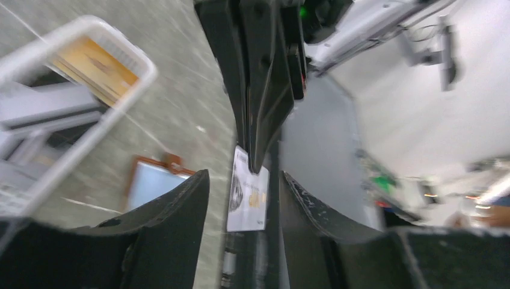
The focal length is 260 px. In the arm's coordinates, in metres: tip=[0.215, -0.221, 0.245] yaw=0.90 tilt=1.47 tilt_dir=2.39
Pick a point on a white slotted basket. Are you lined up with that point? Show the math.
White slotted basket: pixel (21, 63)
Where the gripper would land, going straight down: (123, 241)
Gap right in the image ≈ -0.161 m
Gap up in the image ≈ 0.164 m
Image right, in the arm's axes = (cos(yaw), sin(yaw)) = (cos(0.90), sin(0.90)) = (0.622, 0.783)
Image up, in the arm's axes = (-sin(yaw), cos(yaw)) = (-0.783, 0.622)
Move = gap right × image right + gap up × image up = -0.161 × (0.622, 0.783) + 0.164 × (-0.783, 0.622) = (-0.229, -0.024) m
Target = tip + move = (0.215, -0.221) + (-0.229, -0.024) = (-0.014, -0.245) m
Distance to move = √((-0.229)² + (-0.024)²) = 0.230 m
Lined up (within 0.02 m)? 0.230 ≥ 0.02, so no
